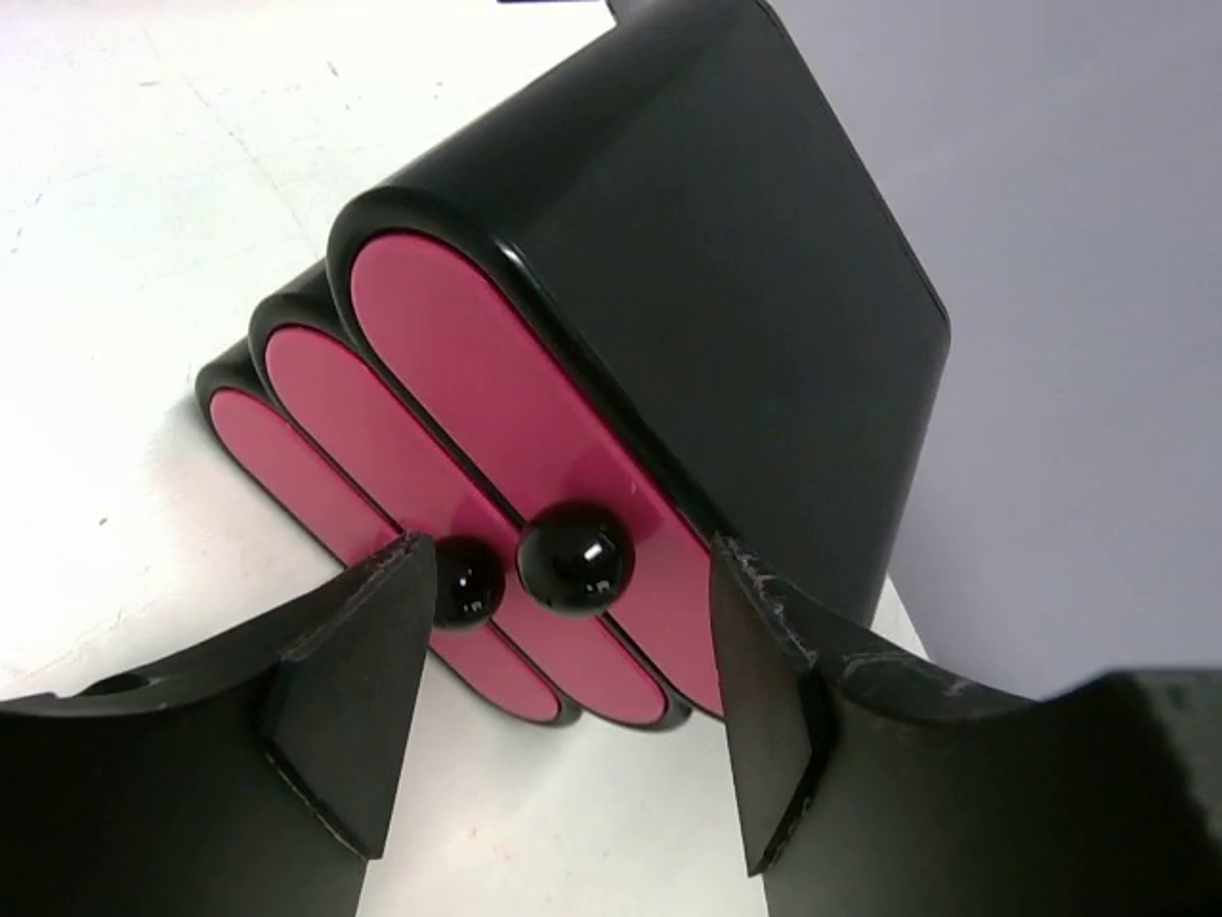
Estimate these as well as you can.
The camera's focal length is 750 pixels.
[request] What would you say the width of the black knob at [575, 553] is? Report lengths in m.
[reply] The black knob at [575, 553] is approximately 0.029 m in width.
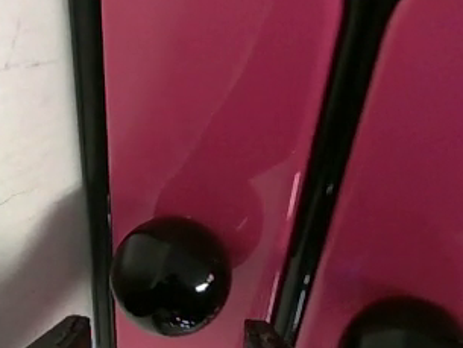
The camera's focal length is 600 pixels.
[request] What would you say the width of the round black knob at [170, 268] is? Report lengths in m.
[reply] The round black knob at [170, 268] is approximately 0.029 m in width.
